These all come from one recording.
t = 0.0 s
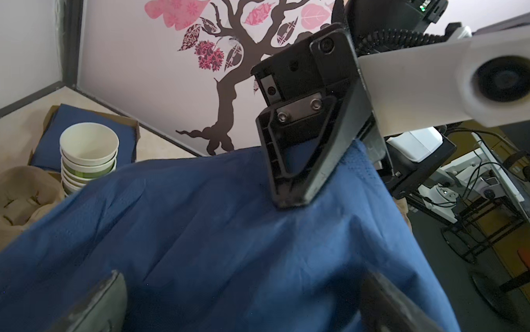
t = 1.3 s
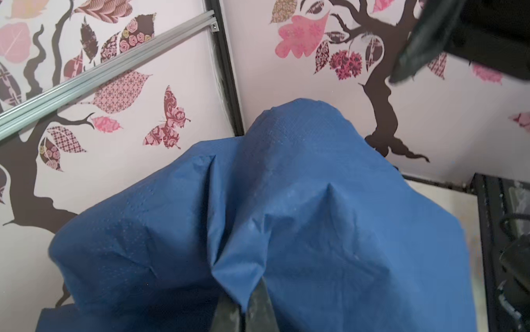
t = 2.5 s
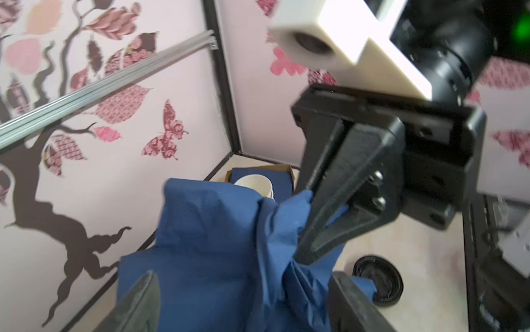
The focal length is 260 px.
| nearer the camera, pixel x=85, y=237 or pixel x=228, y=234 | pixel x=228, y=234 |
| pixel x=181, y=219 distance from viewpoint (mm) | 151 |
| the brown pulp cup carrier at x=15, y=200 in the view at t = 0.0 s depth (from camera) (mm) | 413 |
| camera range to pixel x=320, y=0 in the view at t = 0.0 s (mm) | 602 |
